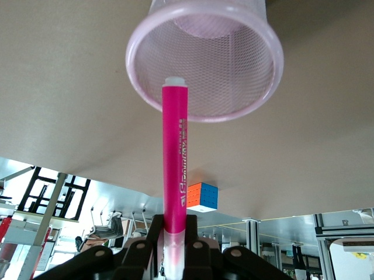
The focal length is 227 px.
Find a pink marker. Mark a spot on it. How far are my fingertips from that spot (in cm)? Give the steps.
Where the fingertips would meet: at (174, 228), depth ≈ 16.4 cm
Pink marker: at (175, 158), depth ≈ 13.0 cm
Ahead = object depth - fingertip depth = 13.0 - 16.4 = -3.4 cm
Right of the fingertips ≈ 0.3 cm
Down from the fingertips ≈ -5.3 cm
Distance = √(ahead² + right² + down²) = √((-3.4)² + 0.3² + (-5.3)²) = 6.3 cm
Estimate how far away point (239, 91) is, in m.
0.163
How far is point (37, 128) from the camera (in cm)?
39.5
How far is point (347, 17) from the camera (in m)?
0.189
